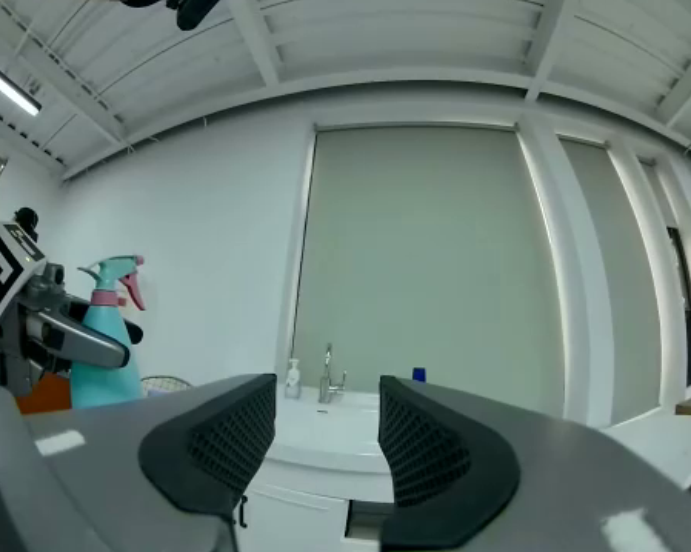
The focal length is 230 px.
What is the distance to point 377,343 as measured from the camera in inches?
45.08

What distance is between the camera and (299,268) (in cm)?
128.8

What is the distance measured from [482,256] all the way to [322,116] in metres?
1.422

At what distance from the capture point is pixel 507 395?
3.289 feet

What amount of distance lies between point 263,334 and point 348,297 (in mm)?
469

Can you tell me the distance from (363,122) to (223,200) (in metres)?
1.132

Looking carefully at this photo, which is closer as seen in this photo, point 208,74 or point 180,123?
point 208,74

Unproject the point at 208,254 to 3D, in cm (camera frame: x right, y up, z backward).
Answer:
(-78.9, 12.2, -120.8)

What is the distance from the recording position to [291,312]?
47.26 inches

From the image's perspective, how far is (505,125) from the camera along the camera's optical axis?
4.492 ft

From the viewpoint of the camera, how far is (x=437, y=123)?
1446 mm

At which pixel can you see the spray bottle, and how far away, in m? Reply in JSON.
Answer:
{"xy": [116, 328], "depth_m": 0.182}

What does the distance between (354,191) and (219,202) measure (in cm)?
85.8

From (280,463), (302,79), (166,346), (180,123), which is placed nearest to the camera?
(280,463)

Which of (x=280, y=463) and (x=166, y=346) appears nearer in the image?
(x=280, y=463)

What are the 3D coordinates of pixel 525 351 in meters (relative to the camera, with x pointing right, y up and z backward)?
(0.957, -0.401, -1.047)

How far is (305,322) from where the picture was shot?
1.211 m

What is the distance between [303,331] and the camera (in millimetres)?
1199
